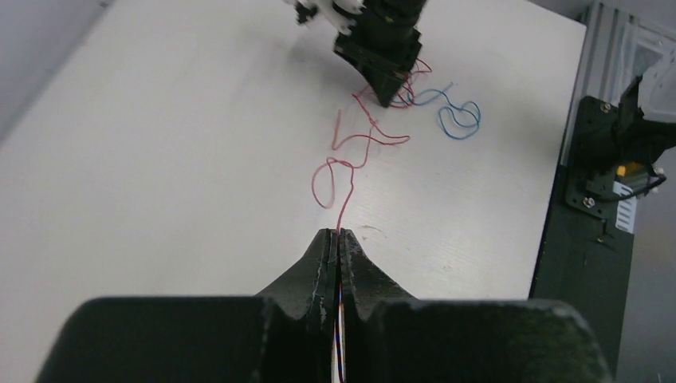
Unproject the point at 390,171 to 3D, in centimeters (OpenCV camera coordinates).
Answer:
(7.0, -3.7, 48.7)

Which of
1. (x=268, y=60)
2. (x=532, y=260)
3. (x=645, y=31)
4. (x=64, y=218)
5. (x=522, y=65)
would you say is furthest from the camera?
(x=645, y=31)

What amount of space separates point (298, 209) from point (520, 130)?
0.366m

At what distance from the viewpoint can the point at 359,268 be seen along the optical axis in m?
0.095

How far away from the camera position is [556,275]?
1.548ft

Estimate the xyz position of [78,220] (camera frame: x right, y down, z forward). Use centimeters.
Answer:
(-32.6, 2.8, 42.0)

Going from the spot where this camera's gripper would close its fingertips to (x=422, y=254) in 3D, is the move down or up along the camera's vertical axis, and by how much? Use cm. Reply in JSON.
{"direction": "down", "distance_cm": 5.9}

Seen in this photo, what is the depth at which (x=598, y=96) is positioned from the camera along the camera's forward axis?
0.558m

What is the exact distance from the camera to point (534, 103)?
0.543 metres

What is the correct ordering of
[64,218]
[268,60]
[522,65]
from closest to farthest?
1. [64,218]
2. [268,60]
3. [522,65]

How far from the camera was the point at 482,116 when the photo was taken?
0.526 m

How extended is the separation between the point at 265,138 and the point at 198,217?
13.9 cm

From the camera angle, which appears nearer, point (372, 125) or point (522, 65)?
point (372, 125)

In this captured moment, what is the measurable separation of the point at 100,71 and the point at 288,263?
1.259ft

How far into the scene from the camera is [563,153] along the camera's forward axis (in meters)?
0.524

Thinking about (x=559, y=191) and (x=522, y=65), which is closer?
(x=559, y=191)

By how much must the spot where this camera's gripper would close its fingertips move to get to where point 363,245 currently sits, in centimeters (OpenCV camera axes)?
(3.2, 4.5, 30.5)

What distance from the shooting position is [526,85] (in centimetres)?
55.0

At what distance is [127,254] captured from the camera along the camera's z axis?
41.5 cm

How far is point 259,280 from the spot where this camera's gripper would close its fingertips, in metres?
0.307

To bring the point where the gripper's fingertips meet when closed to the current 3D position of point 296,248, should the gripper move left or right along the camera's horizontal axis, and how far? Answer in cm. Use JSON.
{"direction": "left", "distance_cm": 5.7}

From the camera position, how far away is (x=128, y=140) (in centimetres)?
45.4

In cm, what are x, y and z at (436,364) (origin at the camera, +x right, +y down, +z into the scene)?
(0.8, 1.4, 2.8)

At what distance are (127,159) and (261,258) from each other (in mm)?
222

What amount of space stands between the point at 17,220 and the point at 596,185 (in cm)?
78.5

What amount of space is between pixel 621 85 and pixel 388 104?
16.55 inches

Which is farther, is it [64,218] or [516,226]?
[516,226]
